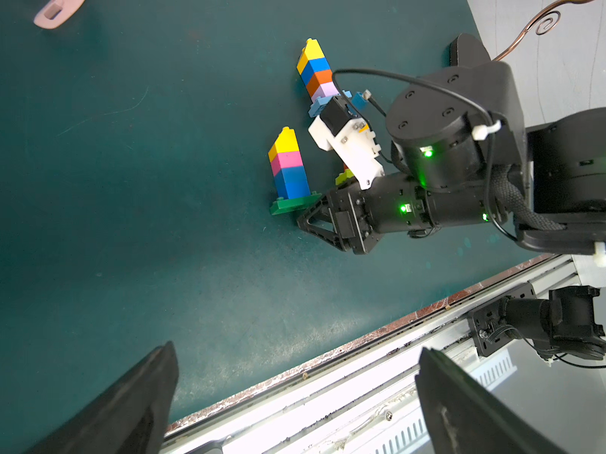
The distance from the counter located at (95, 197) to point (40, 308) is 10 centimetres.
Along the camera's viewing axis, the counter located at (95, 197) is 25 centimetres out.
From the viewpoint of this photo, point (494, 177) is 17 centimetres away.
